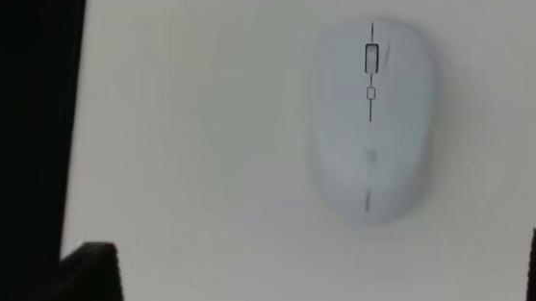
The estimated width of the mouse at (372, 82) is 0.057 m.
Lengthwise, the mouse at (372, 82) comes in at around 0.102 m.
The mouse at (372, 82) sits 0.275 m from the camera.
